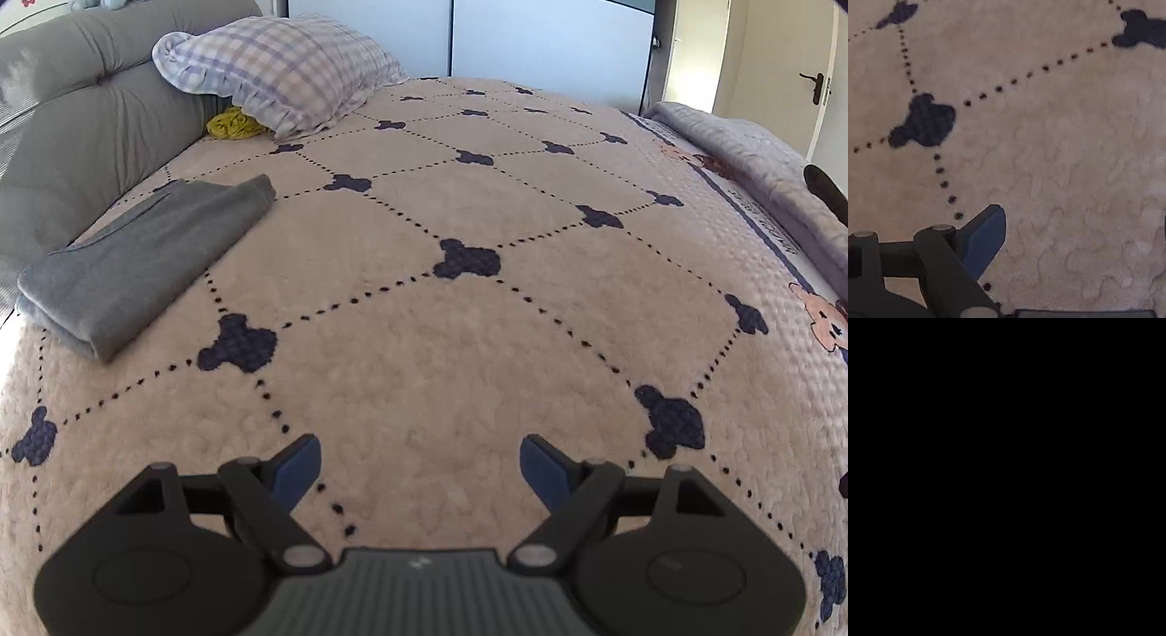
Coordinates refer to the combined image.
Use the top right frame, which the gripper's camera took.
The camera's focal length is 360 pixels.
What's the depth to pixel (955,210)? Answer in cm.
23.8 centimeters
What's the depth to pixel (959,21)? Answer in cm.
37.7 centimeters
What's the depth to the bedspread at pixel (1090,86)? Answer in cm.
27.3 centimeters
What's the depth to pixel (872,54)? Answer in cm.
39.0 centimeters
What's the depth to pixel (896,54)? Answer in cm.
37.3 centimeters
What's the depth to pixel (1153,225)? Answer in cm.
19.6 centimeters
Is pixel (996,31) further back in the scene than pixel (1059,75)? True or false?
true
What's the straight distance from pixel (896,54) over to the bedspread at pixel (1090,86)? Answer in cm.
22.1 centimeters
